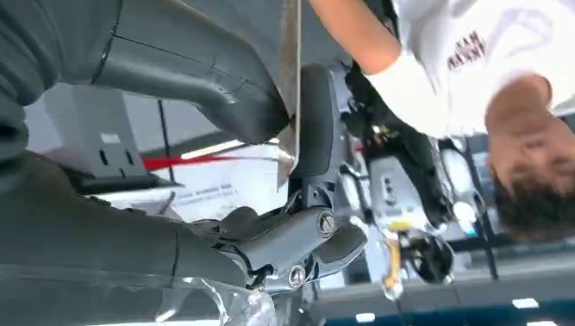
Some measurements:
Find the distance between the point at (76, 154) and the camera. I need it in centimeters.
103 centimeters.
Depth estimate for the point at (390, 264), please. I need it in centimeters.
178 centimeters.
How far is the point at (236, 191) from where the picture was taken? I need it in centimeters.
522 centimeters.
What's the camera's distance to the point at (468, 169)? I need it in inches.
63 inches.
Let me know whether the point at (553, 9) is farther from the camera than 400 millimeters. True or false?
True.
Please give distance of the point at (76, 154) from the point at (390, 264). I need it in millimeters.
1403 millimeters.
